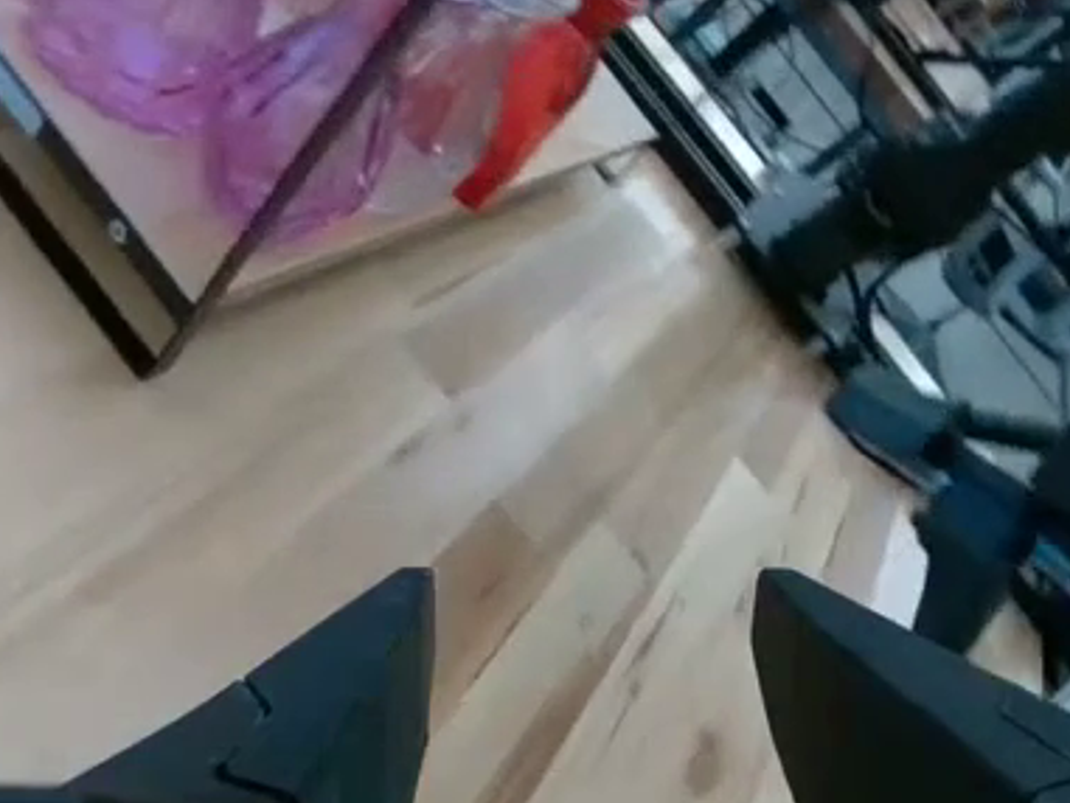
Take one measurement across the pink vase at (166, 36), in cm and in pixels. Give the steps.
True span ~ 7.4 cm
Edge pixels: (32, 36), (254, 36)
Span in pixels = 254 - 32 = 222 px
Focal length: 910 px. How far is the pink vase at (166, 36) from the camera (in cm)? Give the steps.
Depth = focal length * true span / span in pixels = 910 * 7.4 / 222 = 30.3 cm
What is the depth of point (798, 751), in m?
0.093
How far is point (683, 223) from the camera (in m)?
0.671
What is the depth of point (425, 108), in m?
0.320
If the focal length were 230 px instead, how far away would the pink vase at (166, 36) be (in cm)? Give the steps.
Depth = focal length * true span / span in pixels = 230 * 7.4 / 222 = 7.7 cm
